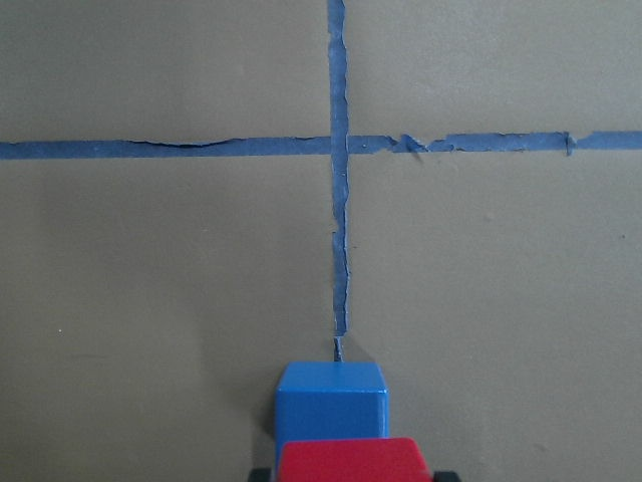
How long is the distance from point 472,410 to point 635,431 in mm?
90

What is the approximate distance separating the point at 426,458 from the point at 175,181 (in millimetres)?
205

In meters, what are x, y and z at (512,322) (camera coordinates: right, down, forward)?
(0.104, 0.043, 0.255)

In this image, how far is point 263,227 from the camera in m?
0.257

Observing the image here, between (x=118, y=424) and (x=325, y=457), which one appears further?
(x=118, y=424)

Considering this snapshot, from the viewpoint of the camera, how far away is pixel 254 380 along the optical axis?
256 millimetres

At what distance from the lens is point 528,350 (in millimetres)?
255

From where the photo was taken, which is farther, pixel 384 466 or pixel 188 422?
pixel 188 422

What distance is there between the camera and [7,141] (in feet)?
0.850

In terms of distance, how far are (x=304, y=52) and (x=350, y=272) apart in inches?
4.88

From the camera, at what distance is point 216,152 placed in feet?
0.846

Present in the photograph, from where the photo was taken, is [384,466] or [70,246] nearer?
[384,466]

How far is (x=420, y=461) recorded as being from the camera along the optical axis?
15.7 centimetres

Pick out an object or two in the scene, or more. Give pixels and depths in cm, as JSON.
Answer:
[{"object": "red block", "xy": [352, 460], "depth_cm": 15.9}, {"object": "blue block", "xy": [331, 397], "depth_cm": 20.4}]

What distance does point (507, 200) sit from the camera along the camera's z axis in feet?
0.839

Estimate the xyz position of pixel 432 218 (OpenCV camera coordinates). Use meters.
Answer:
(0.061, -0.014, 0.256)

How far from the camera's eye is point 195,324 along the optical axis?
10.11 inches
